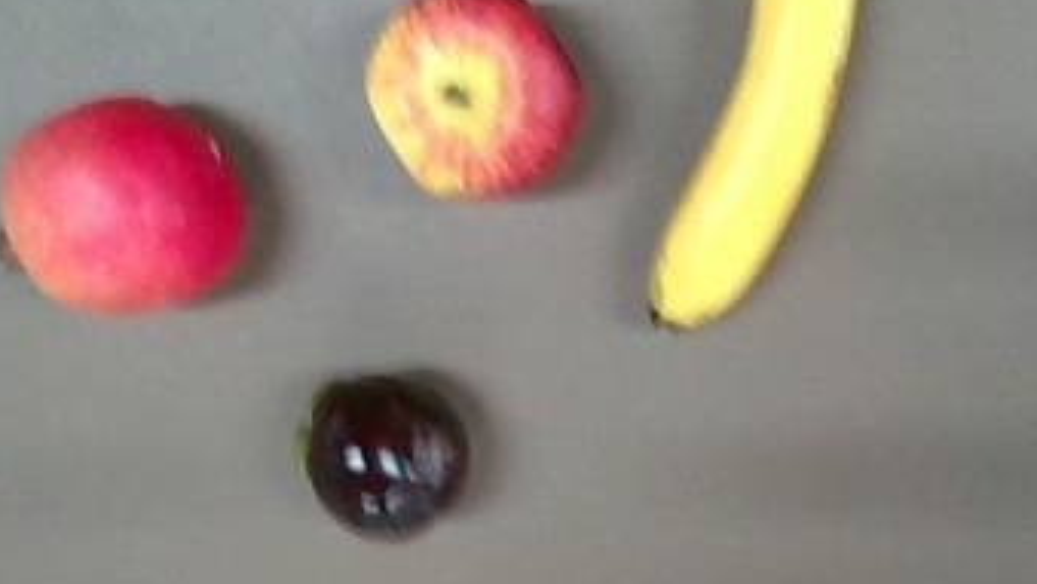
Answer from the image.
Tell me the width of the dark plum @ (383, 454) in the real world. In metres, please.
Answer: 0.059 metres.
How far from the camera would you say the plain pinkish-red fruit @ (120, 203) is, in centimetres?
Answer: 38.6 centimetres.
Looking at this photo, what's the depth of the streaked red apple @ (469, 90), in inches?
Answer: 14.8 inches.
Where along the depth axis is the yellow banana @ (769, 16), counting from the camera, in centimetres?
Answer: 38.7 centimetres.
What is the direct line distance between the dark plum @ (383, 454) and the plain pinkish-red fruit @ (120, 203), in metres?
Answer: 0.119 metres.
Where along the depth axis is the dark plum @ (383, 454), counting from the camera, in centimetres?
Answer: 42.1 centimetres.
